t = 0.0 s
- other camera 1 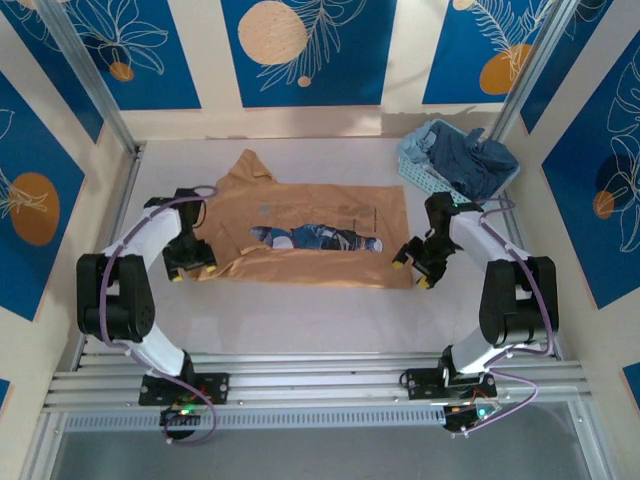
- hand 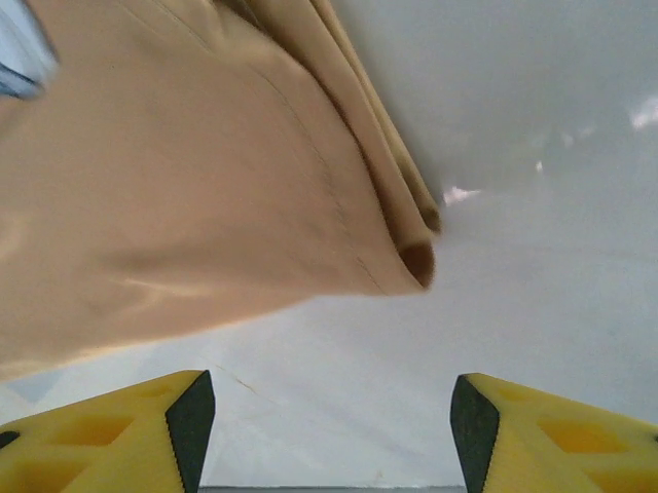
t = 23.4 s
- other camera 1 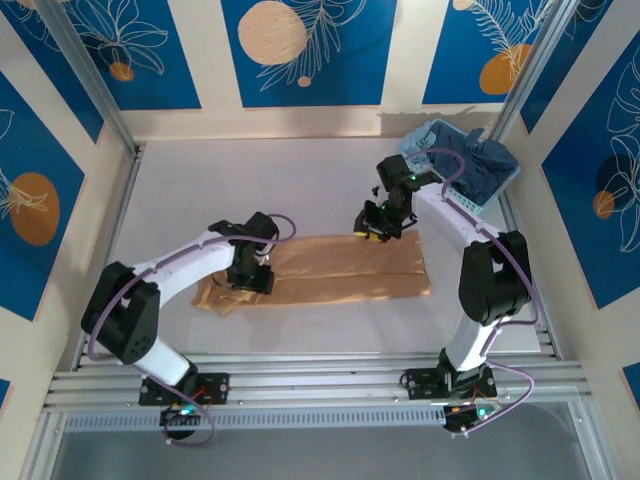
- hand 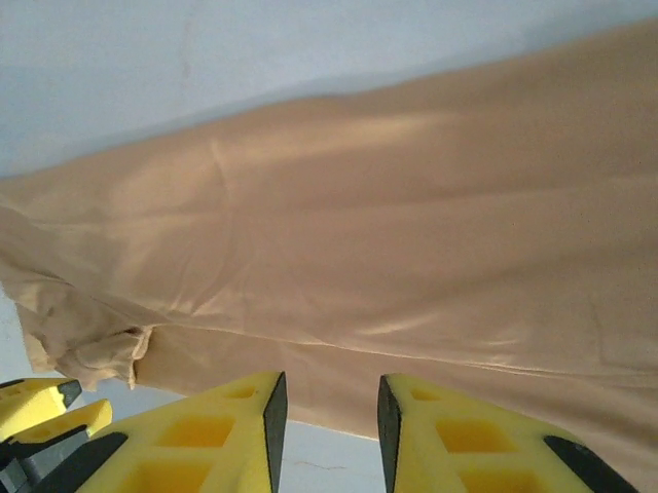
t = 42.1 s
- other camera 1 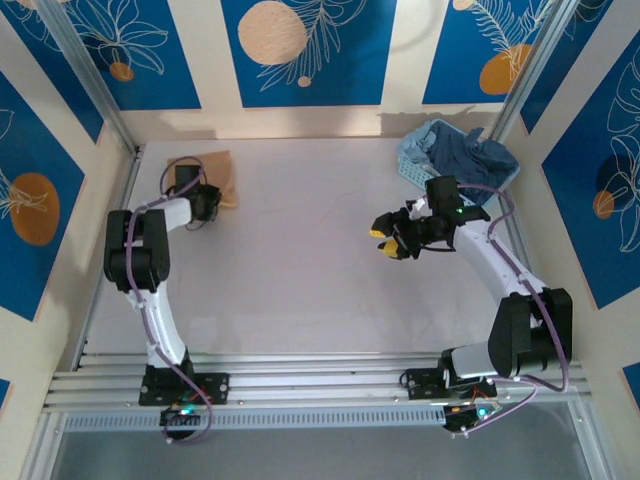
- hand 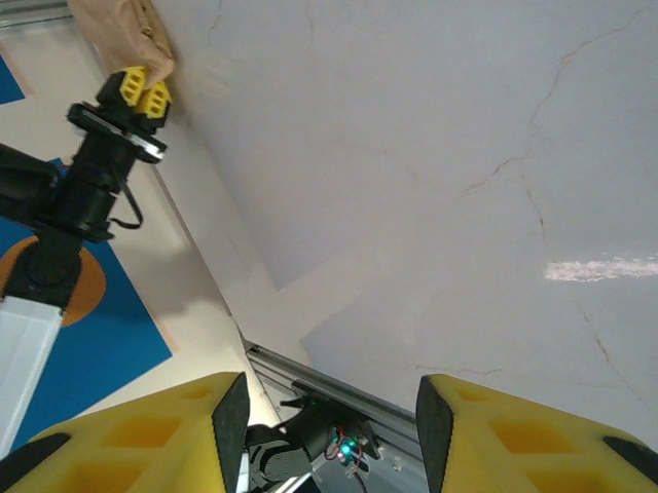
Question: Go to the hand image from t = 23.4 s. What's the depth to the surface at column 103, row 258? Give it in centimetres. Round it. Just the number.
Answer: 31

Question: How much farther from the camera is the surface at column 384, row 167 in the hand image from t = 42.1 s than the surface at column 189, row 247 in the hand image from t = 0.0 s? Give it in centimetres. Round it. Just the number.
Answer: 12

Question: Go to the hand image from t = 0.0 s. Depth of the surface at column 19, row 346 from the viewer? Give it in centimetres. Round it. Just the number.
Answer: 24

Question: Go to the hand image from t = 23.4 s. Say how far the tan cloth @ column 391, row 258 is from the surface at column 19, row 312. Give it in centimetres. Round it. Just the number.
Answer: 39

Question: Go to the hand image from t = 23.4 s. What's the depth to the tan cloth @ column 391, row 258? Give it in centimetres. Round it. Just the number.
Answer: 19

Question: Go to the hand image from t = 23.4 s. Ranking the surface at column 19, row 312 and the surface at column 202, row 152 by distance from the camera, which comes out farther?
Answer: surface at column 19, row 312

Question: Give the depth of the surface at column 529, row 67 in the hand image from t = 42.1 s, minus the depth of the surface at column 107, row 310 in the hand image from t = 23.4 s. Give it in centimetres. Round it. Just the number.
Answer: -16

